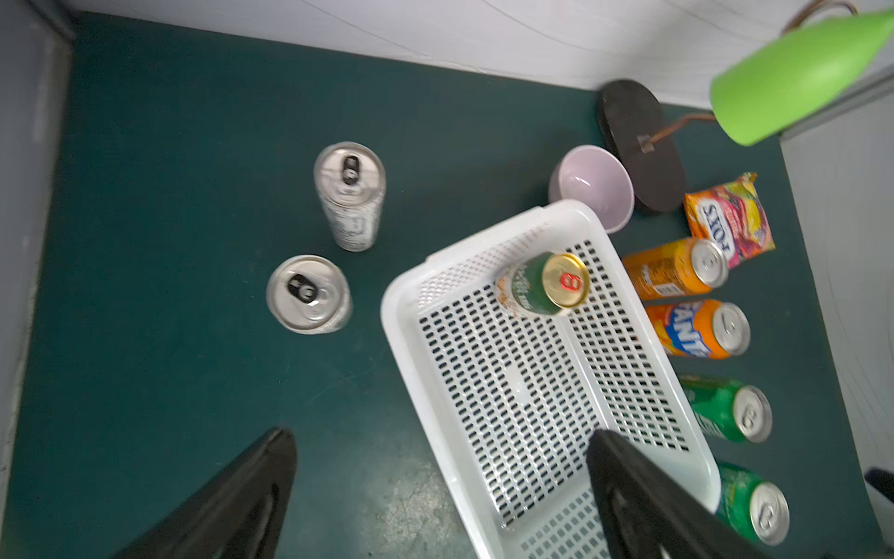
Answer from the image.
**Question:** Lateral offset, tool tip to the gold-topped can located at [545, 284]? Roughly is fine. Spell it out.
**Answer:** right by ten centimetres

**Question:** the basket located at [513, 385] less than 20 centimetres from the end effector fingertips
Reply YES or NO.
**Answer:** NO

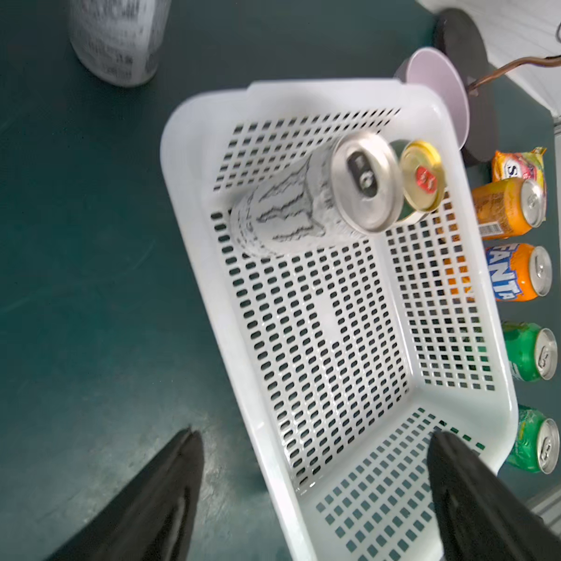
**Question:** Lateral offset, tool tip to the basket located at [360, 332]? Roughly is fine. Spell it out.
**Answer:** right by four centimetres

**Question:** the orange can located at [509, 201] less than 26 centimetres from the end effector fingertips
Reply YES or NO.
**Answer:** NO

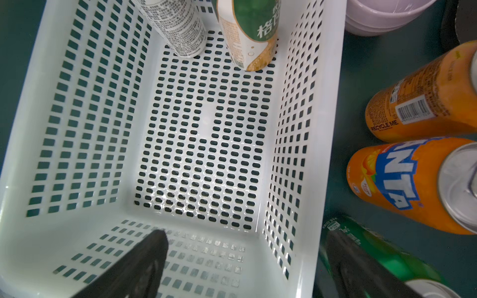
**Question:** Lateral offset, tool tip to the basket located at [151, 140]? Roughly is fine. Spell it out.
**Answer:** left by fourteen centimetres

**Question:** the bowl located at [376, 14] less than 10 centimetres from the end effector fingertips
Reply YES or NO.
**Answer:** NO

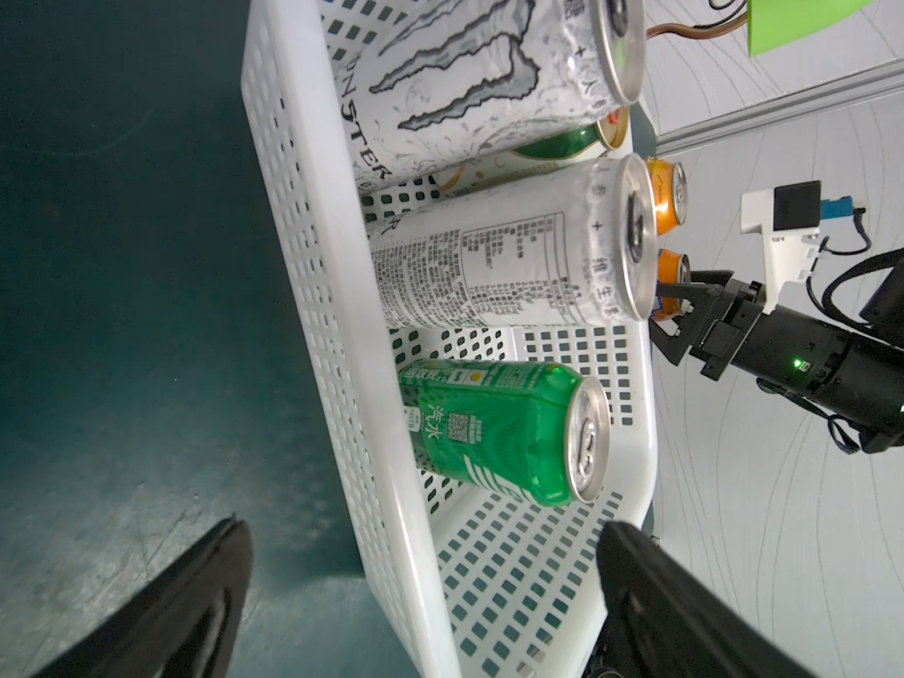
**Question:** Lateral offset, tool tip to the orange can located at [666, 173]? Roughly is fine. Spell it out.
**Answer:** right by twenty-one centimetres

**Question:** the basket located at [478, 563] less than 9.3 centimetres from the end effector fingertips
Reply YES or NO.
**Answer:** NO

